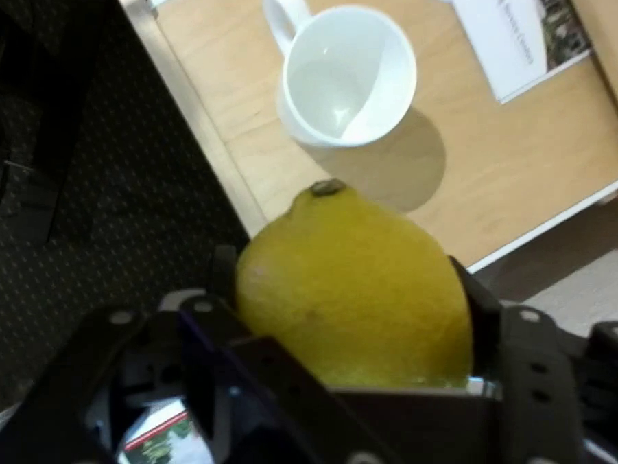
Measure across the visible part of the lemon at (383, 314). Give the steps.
Actual size ≈ 6.5 cm
Endpoints: (264, 227), (466, 375)
Size in the image = √((466 − 264)² + (375 − 227)²) = 250 px
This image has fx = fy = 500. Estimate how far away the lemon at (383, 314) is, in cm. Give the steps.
Depth = focal length × actual size / size in the image = 500 × 6.5 / 250 = 13.0 cm
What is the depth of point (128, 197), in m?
1.13
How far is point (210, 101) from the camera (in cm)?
43.7
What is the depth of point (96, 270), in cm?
114.7
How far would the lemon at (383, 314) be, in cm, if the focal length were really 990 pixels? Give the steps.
Depth = focal length × actual size / size in the image = 990 × 6.5 / 250 = 25.7 cm
